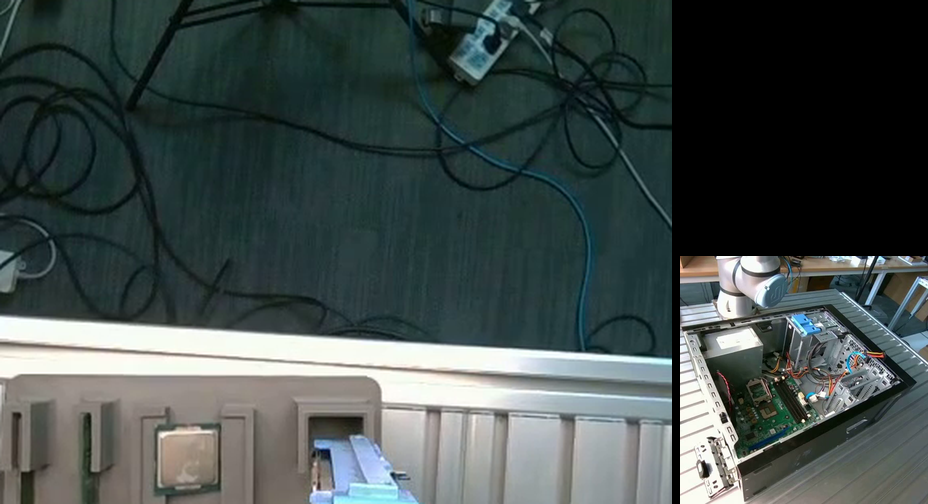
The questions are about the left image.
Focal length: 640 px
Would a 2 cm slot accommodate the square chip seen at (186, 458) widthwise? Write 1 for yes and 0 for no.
0
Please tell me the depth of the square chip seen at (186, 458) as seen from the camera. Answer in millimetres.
About 344 mm
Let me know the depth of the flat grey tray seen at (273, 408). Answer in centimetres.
About 35 cm
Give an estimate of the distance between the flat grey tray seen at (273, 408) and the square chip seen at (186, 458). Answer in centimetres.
About 5 cm
